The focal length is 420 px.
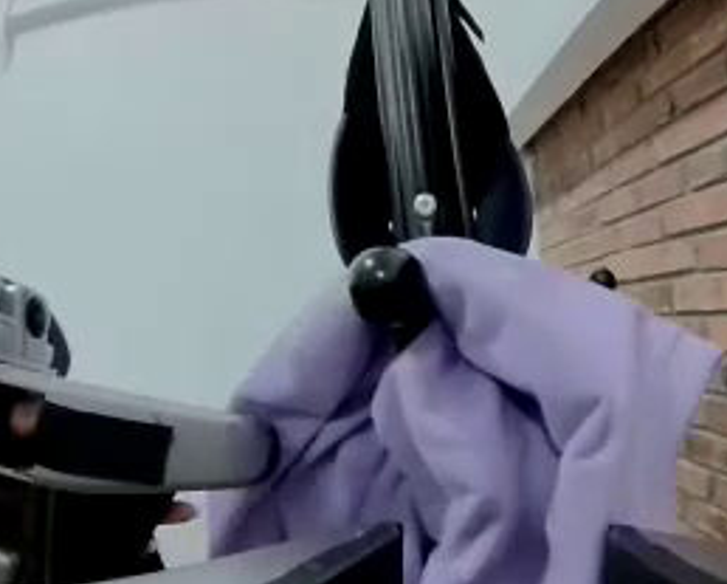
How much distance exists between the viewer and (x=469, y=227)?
0.233 metres

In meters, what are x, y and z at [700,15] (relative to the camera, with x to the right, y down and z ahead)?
(0.420, -0.390, 0.400)

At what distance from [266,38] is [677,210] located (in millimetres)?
1209

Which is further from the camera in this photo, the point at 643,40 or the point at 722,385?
the point at 643,40

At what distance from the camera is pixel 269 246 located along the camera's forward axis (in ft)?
3.766

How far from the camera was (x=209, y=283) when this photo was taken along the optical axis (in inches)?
44.66

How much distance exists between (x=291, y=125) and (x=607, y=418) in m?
1.237

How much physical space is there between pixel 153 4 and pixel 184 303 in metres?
0.940

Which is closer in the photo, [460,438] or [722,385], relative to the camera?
[460,438]

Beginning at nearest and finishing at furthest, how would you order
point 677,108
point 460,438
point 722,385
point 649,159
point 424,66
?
1. point 460,438
2. point 424,66
3. point 722,385
4. point 677,108
5. point 649,159

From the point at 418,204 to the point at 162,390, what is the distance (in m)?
1.073

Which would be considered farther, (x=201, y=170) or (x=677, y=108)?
(x=201, y=170)

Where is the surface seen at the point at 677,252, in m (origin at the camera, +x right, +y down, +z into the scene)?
(0.454, -0.067, 0.512)

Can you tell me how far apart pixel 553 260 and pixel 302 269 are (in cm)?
63.6

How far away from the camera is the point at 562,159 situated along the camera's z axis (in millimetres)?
850

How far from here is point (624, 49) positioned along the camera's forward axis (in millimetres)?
578

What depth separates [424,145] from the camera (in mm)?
235

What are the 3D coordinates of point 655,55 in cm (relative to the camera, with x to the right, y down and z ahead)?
(42.1, -38.0, 50.8)

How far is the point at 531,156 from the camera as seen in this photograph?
1010 mm

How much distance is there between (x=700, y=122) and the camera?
0.438 meters

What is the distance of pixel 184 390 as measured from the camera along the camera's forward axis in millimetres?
1101

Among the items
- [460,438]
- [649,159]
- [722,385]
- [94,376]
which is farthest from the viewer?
[94,376]

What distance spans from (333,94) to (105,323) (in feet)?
2.860
